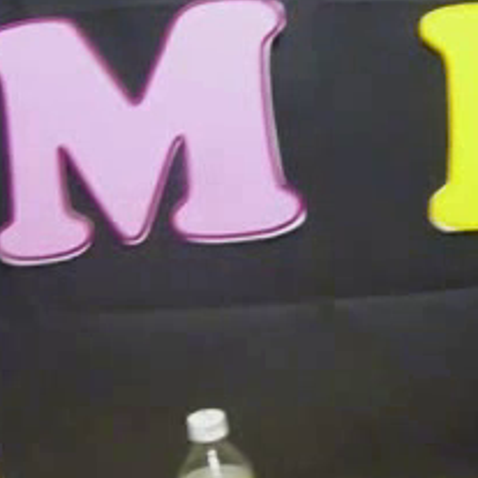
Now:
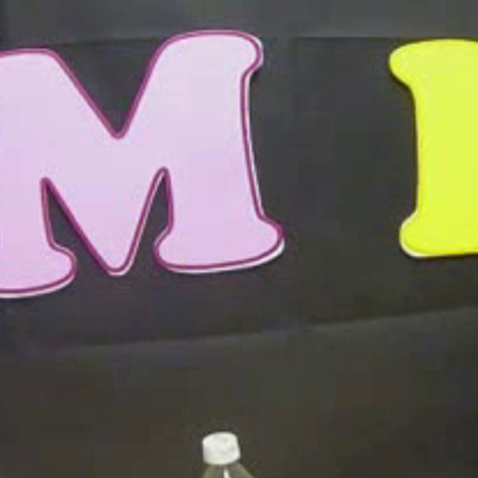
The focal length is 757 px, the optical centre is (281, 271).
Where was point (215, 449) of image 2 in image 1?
[201, 426]
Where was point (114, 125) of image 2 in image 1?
[130, 93]
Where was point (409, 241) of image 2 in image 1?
[440, 213]
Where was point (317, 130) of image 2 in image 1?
[342, 97]
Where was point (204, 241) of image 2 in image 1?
[221, 210]
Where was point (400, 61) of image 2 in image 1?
[431, 25]
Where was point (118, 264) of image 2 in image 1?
[134, 233]
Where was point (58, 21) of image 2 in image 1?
out of view
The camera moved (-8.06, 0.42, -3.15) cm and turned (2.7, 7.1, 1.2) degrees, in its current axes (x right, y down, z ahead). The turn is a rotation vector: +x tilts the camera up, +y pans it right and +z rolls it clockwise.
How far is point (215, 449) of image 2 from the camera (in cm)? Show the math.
Same point in image 1: (201, 426)
Lens distortion: too large to triangulate
Estimated depth: about 59.3 cm
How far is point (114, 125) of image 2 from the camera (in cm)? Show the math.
Same point in image 1: (130, 93)
Lens distortion: too large to triangulate
Estimated depth: about 82.0 cm
